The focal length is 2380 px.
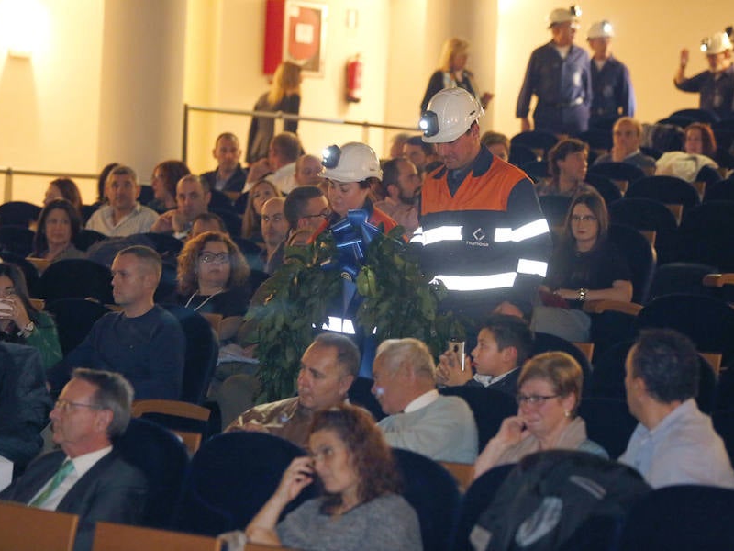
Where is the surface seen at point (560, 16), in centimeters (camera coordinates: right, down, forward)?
(181, -243, 2228)

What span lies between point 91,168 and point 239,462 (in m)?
18.0

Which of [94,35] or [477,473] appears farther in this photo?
[94,35]

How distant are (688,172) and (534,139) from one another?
306 centimetres

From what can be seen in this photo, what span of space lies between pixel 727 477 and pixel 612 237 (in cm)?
640

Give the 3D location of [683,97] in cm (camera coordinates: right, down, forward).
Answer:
(417, -234, 3135)

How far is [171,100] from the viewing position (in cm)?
2075

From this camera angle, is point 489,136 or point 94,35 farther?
point 94,35

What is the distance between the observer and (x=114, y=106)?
20.5 metres

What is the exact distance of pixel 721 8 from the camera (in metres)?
30.8

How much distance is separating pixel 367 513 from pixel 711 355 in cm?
375

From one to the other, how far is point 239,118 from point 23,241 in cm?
1195

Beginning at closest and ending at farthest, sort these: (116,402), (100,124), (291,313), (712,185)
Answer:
(116,402)
(291,313)
(712,185)
(100,124)

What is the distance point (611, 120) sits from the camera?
75.0 feet

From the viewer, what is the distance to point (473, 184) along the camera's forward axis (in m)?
10.1

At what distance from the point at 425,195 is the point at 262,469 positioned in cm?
310

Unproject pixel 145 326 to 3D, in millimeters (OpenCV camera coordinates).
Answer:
(-984, 226, 10540)

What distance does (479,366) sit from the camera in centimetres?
916

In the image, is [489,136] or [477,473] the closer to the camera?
[477,473]

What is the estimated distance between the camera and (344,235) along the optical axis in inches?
385

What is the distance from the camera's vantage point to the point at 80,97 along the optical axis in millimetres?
25399

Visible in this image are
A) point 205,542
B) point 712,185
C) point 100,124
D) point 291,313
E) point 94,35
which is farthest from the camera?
point 94,35

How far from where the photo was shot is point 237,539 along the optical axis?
265 inches
